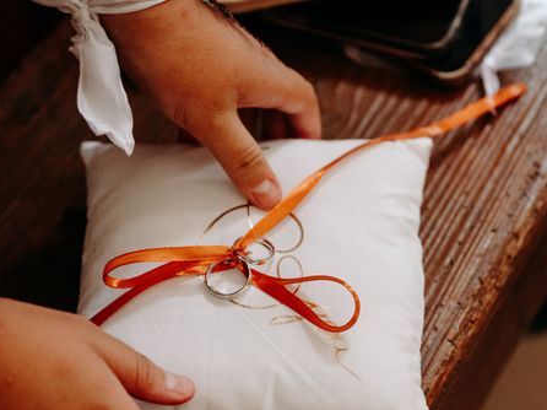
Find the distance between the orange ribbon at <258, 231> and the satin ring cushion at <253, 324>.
Close to 4.8 cm.
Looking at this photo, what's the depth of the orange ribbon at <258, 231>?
52.7 cm.
